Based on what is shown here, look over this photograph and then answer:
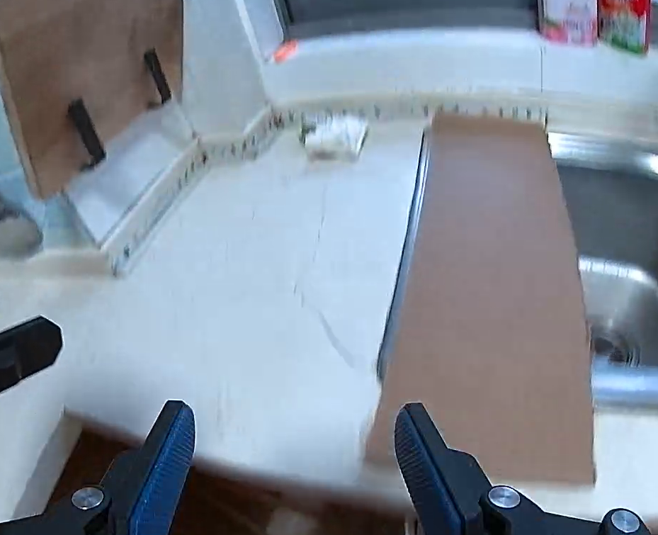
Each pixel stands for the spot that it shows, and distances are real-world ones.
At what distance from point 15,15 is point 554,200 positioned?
584 mm

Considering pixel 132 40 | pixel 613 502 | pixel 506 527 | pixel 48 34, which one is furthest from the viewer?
pixel 132 40

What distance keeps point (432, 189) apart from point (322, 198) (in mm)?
140

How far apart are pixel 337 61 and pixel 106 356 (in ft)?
1.78

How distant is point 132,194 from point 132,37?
224 mm

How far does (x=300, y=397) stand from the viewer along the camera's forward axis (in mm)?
348

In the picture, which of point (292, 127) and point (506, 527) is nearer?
point (506, 527)

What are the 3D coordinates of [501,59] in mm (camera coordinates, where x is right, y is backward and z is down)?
(268, -583, -316)

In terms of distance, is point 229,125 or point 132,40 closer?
point 132,40

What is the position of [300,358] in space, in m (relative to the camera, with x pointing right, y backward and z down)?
(-0.024, -0.377, 0.079)

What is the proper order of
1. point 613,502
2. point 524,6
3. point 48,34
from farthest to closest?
point 524,6, point 48,34, point 613,502

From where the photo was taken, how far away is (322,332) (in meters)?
0.39

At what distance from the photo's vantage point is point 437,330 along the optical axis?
13.46 inches

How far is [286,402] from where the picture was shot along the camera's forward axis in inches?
13.70

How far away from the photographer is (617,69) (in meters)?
0.53

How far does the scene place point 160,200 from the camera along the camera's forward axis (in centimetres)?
60.6

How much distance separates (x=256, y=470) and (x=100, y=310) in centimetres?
30.3

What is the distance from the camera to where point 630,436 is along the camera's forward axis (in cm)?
26.2

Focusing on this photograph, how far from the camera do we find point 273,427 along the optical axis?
0.33 metres

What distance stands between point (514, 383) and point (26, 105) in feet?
1.66

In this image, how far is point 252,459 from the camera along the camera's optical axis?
315mm

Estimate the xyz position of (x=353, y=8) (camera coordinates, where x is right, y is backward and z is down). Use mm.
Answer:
(58, -734, -493)

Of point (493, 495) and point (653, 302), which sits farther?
point (653, 302)
